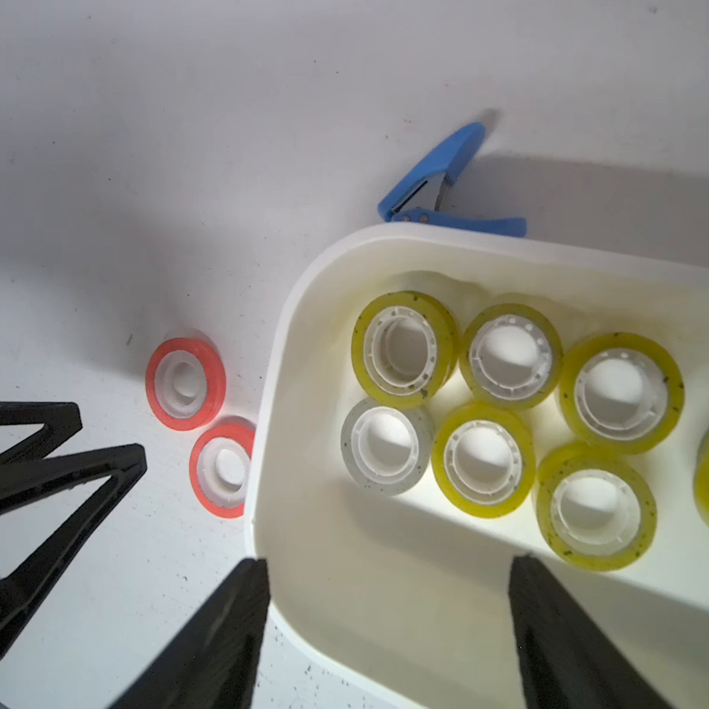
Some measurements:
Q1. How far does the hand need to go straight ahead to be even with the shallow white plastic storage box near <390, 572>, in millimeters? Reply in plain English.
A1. For the fingertips to be even with the shallow white plastic storage box near <390, 572>, the arm must advance 78 mm.

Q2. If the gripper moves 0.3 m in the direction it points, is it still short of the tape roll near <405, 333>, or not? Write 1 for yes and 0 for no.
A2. 0

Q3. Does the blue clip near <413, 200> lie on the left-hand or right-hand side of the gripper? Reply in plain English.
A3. To center on the blue clip near <413, 200>, the arm must translate right.

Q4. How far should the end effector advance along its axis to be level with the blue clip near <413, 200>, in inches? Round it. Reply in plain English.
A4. Moving straight along its axis, the tool tip reaches the level of the blue clip near <413, 200> after 6 in.

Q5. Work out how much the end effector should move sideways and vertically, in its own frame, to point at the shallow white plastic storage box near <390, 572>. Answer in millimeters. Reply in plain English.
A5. To line the gripper up with the shallow white plastic storage box near <390, 572> in its own frame, it should move 2 mm right and 104 mm down.

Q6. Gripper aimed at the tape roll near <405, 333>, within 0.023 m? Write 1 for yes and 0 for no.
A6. 1

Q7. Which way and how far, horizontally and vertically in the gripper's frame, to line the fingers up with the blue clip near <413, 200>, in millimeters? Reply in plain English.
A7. Aligning the claw with the blue clip near <413, 200> in the gripper's frame takes 13 mm right and 63 mm up.

